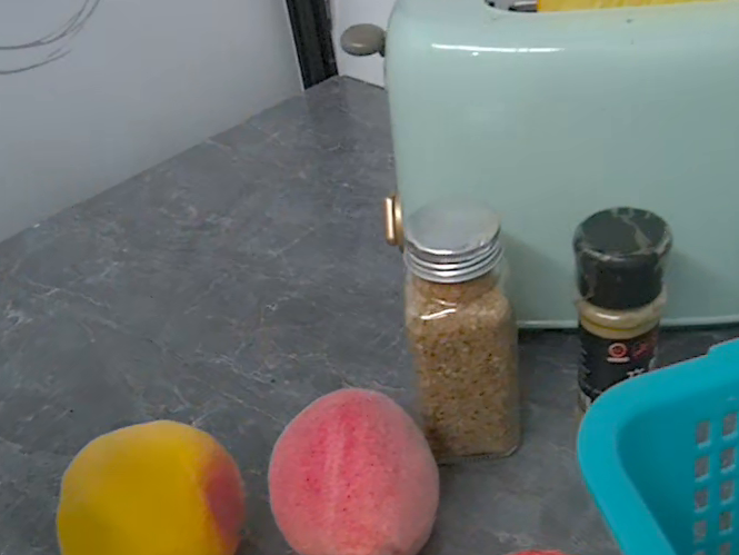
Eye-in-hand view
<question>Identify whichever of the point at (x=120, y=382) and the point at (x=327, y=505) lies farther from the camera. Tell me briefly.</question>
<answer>Probably the point at (x=120, y=382).</answer>
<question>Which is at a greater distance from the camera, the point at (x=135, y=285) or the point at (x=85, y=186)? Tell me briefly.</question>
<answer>The point at (x=85, y=186) is deeper.</answer>
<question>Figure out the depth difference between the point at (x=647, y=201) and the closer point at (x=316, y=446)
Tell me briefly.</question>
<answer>Roughly 70 mm.</answer>
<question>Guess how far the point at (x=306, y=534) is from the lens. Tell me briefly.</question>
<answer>That's 299 mm.</answer>
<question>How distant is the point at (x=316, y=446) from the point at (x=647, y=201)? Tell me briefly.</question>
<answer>About 198 mm apart.</answer>
